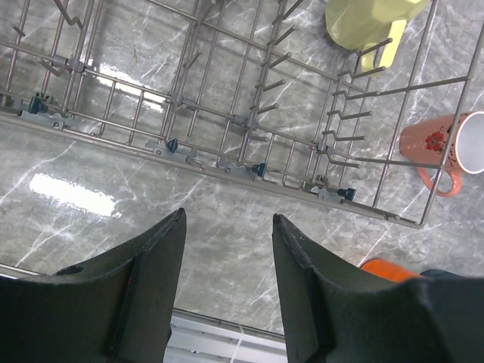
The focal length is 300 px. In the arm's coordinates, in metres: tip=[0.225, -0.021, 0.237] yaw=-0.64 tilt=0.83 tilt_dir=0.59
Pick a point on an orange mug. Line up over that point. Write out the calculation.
Orange mug: pixel (424, 140)
Going straight down, the gripper lands at: (173, 178)
Gap right in the picture ≈ 0.343 m
Gap up in the picture ≈ 0.052 m
Picture right, in the arm's axes = (cos(yaw), sin(yaw)) = (cos(-0.64), sin(-0.64)) = (0.802, -0.597)
Picture up, in the arm's axes = (-sin(yaw), cos(yaw)) = (0.597, 0.802)
Move = gap right × picture right + gap up × picture up = 0.343 × (0.802, -0.597) + 0.052 × (0.597, 0.802) = (0.306, -0.163) m
New position = tip + move = (0.225, -0.021) + (0.306, -0.163) = (0.531, -0.184) m
Distance to move = √(0.306² + (-0.163)²) = 0.347 m
Already lined up (within 0.02 m)? 0.347 ≥ 0.02, so no
